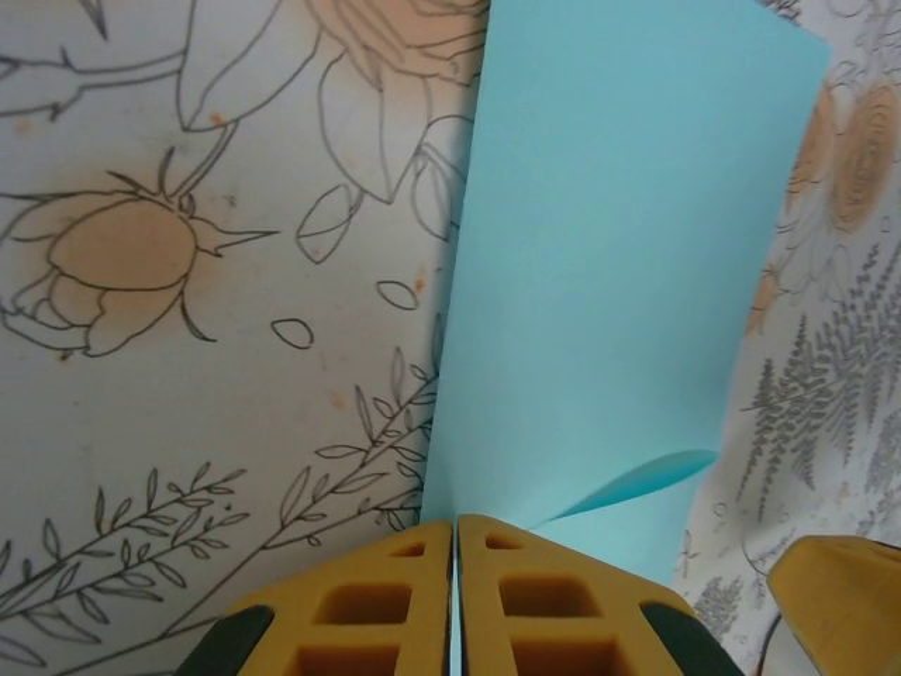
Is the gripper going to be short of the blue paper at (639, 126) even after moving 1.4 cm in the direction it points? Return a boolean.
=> True
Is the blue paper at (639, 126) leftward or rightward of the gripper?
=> Right.
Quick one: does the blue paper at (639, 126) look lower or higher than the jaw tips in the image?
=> Higher.
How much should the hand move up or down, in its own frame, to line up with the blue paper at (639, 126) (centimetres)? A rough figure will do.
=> 6 cm up.
